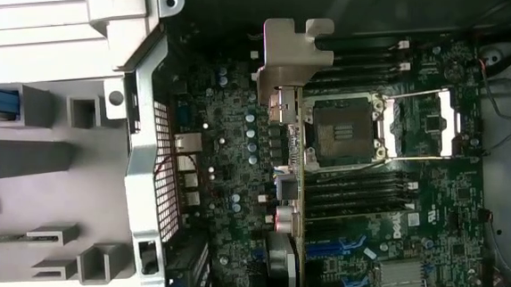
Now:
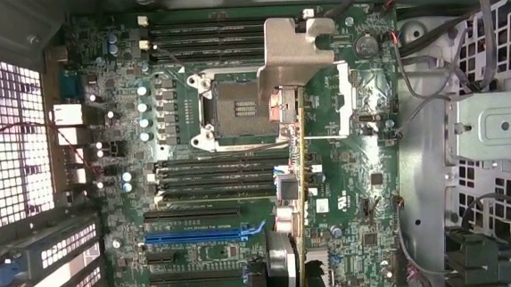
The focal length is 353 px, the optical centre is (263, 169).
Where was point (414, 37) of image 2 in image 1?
[492, 62]
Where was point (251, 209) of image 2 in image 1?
[348, 224]
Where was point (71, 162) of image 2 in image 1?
[186, 186]
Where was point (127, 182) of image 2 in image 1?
[237, 202]
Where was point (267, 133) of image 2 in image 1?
[364, 154]
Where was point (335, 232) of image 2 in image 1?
[428, 243]
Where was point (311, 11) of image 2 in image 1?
[407, 42]
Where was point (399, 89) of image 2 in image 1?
[484, 110]
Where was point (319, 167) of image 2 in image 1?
[415, 184]
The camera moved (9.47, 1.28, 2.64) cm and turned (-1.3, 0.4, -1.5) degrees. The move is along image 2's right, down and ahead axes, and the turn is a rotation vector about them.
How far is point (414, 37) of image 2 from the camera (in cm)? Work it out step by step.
Same point in image 1: (492, 62)
Lens distortion: small
With the camera's turn undone = (492, 62) rotated by (1.3, -0.4, 1.5) degrees = (493, 60)
Shift in x = 493 - 414 = 79 px
Pixels from centre = 493 - 263 = 230 px
Depth = (focal length × move right - pixels from centre × move ahead) / shift = (353 × 9.47 - 230 × 2.64) / 79 = (3342.91 - 607.2) / 79 = 2735.71 / 79 = 34.6 cm
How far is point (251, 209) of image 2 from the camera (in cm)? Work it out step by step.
Same point in image 1: (348, 224)
Lens distortion: small
With the camera's turn undone = (348, 224) rotated by (1.3, -0.4, 1.5) degrees = (344, 218)
Shift in x = 344 - 251 = 93 px
Pixels from centre = 344 - 263 = 81 px
Depth = (focal length × move right - pixels from centre × move ahead) / shift = (353 × 9.47 - 81 × 2.64) / 93 = (3342.91 - 213.84) / 93 = 3129.07 / 93 = 33.6 cm
